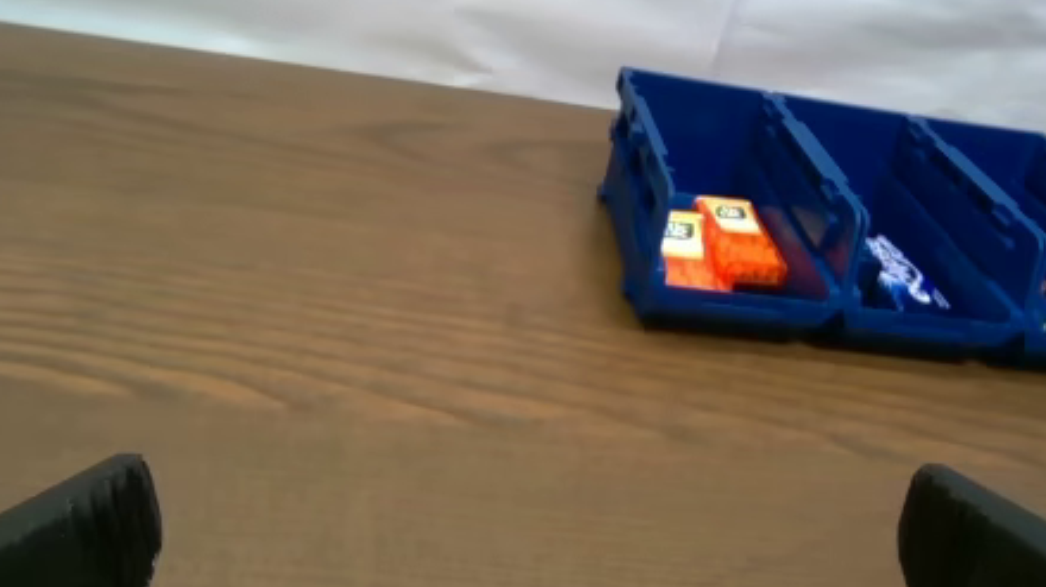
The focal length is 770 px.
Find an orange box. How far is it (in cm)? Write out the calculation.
Location: (738, 245)
Edge pixels: (704, 242), (773, 242)
Size in pixels = 773 - 704 = 69 px
Actual size: about 3.8 cm
Distance from the camera = focal length * actual size / size in pixels = 770 * 3.8 / 69 = 42.4 cm
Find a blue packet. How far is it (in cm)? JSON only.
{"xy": [906, 293], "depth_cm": 41.3}
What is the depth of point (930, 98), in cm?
62.4
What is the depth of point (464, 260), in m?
0.42
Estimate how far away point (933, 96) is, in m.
0.62
